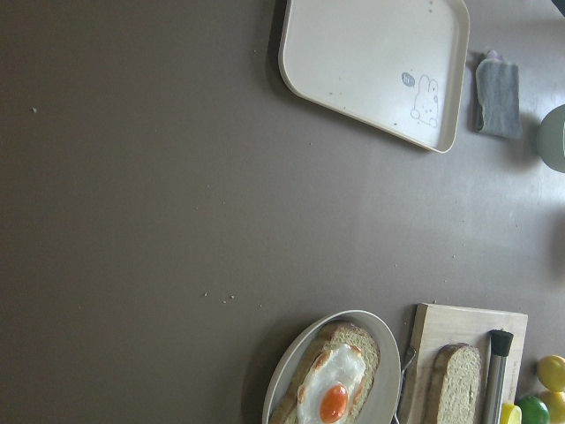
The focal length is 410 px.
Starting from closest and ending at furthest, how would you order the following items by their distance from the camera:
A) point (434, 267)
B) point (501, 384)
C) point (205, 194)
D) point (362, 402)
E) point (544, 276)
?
point (205, 194) → point (362, 402) → point (434, 267) → point (501, 384) → point (544, 276)

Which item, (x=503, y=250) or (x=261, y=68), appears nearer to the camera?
(x=261, y=68)

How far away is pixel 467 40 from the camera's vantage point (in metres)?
0.583

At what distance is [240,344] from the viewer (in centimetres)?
39.0

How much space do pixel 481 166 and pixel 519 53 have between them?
228mm

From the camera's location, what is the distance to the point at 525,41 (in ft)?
2.330

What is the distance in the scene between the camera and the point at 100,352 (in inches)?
12.43

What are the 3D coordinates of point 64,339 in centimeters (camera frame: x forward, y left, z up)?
(30.0, 16.0, -9.2)

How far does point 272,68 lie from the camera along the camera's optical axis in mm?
395

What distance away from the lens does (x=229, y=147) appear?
0.372 m

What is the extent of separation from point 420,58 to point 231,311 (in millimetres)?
396

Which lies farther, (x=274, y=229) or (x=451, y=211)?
(x=451, y=211)

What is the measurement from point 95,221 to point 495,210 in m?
0.617

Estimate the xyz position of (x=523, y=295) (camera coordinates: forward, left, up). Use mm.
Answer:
(761, -446, -151)

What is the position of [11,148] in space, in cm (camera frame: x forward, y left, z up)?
(27.4, 18.1, 4.4)

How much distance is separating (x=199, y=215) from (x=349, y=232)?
188 mm

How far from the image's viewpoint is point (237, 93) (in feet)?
1.228

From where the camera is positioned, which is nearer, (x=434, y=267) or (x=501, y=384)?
(x=434, y=267)

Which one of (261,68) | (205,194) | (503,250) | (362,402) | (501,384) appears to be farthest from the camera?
(503,250)

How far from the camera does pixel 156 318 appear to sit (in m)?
0.341

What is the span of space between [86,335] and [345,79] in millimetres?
353

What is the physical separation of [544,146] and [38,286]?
805mm

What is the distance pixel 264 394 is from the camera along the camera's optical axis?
40.9 cm
